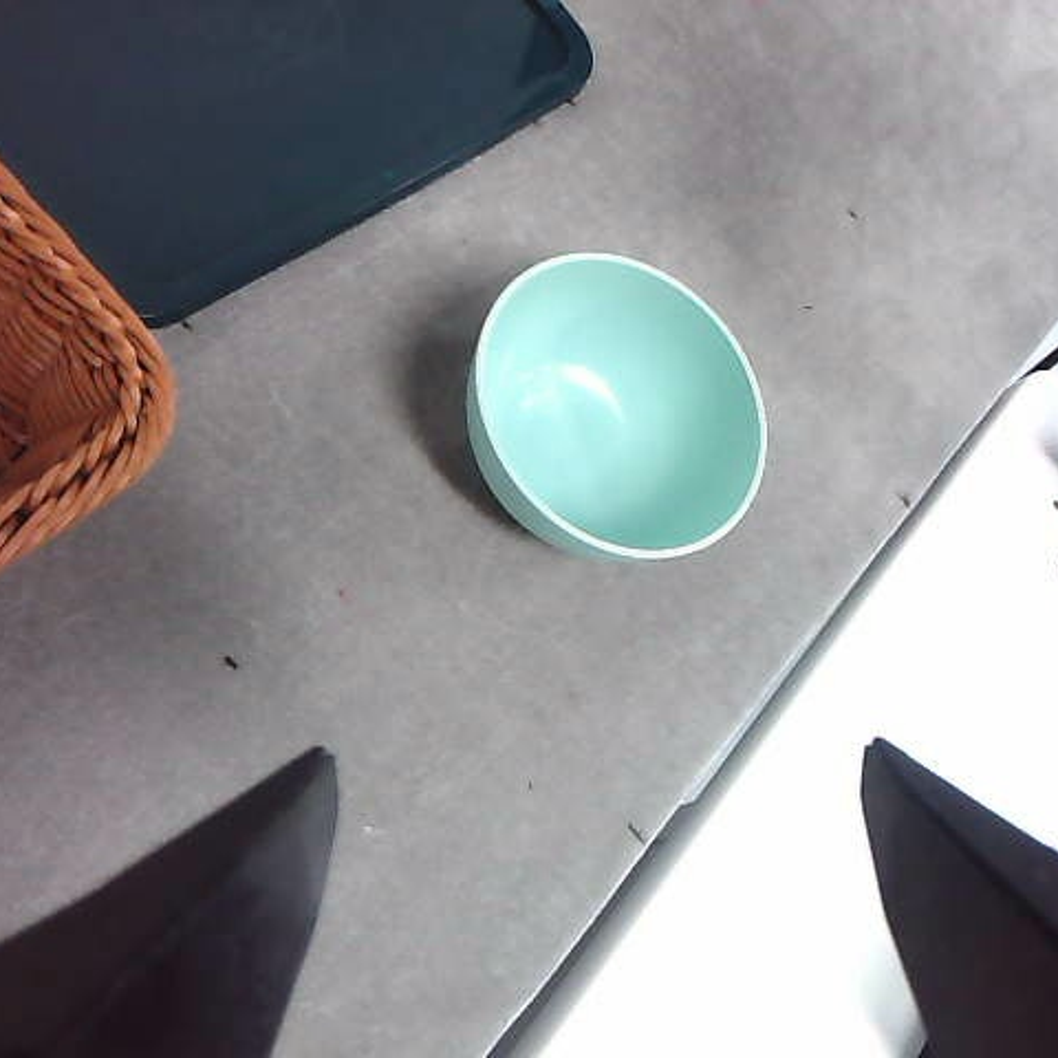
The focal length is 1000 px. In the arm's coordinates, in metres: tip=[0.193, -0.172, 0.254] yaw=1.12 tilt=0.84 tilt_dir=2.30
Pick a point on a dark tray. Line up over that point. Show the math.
Dark tray: pixel (201, 137)
Where the gripper would land: (326, 888)
Offset right in the image ≈ -0.074 m
Offset up in the image ≈ 0.264 m
Image right, in the arm's axes = (cos(yaw), sin(yaw)) = (cos(1.12), sin(1.12)) = (0.436, 0.900)
Image up, in the arm's axes = (-sin(yaw), cos(yaw)) = (-0.900, 0.436)
Move = offset right * image right + offset up * image up = -0.074 * (0.436, 0.900) + 0.264 * (-0.900, 0.436) = (-0.270, 0.049) m
New position = tip + move = (0.193, -0.172) + (-0.270, 0.049) = (-0.077, -0.123) m
Distance to move = sqrt((-0.270)^2 + 0.049^2) = 0.274 m
Lined up before the move (within 0.02 m)? 0.274 >= 0.02, so no
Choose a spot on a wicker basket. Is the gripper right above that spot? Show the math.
Wicker basket: pixel (25, 380)
Where the gripper would land: (326, 888)
Offset right in the image ≈ -0.108 m
Offset up in the image ≈ 0.141 m
Image right, in the arm's axes = (cos(yaw), sin(yaw)) = (cos(1.12), sin(1.12)) = (0.436, 0.900)
Image up, in the arm's axes = (-sin(yaw), cos(yaw)) = (-0.900, 0.436)
Move = offset right * image right + offset up * image up = -0.108 * (0.436, 0.900) + 0.141 * (-0.900, 0.436) = (-0.174, -0.036) m
New position = tip + move = (0.193, -0.172) + (-0.174, -0.036) = (0.019, -0.208) m
Distance to move = sqrt((-0.174)^2 + (-0.036)^2) = 0.178 m
Lined up (within 0.02 m)? 0.178 >= 0.02, so no
